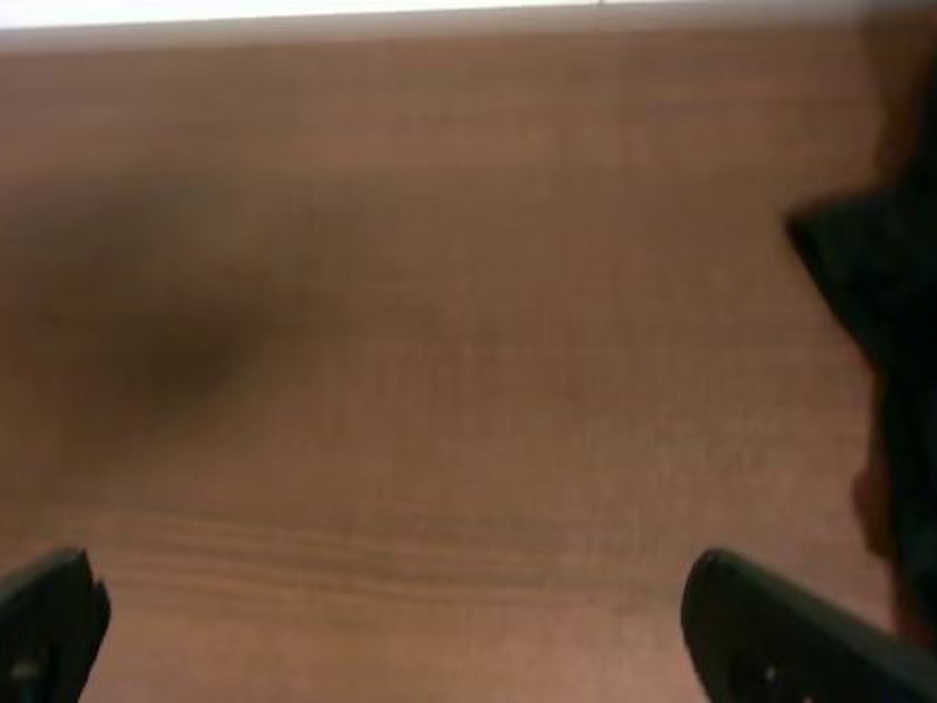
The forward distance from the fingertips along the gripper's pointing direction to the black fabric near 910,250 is 10.6 in.
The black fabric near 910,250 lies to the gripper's right.
